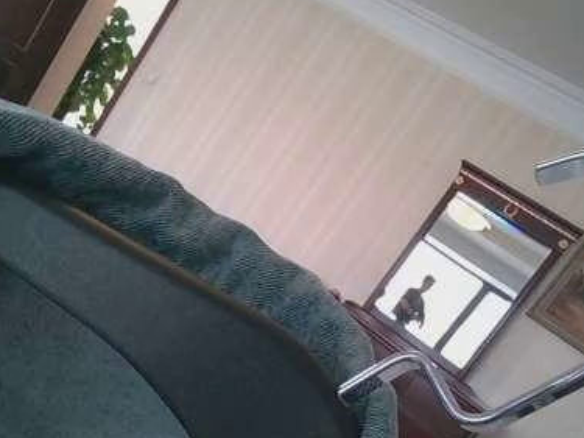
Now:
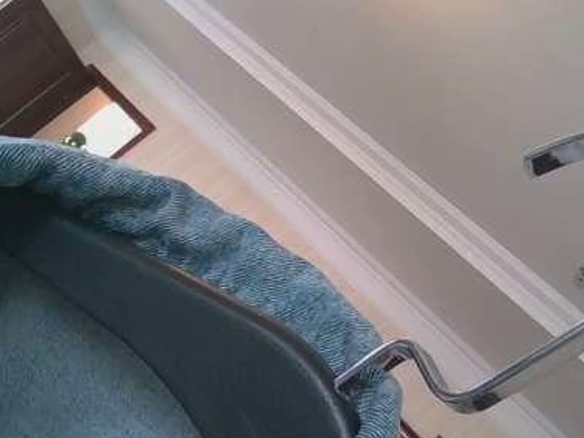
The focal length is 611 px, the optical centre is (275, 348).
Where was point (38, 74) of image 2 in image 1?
out of view
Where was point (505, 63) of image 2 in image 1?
out of view
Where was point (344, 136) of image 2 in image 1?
out of view
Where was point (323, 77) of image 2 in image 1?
out of view
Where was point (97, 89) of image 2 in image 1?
out of view
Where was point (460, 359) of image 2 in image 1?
out of view
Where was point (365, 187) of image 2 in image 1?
out of view
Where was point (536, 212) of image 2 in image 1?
out of view
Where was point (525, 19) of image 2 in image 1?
out of view
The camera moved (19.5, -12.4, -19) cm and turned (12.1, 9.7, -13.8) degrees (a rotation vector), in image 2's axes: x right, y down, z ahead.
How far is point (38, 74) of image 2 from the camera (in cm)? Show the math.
Match in image 1: out of view, so can't triangulate
Depth by eye ~ 437.9 cm
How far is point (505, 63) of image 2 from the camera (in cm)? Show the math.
Match in image 1: out of view, so can't triangulate
Depth by eye ~ 195.5 cm
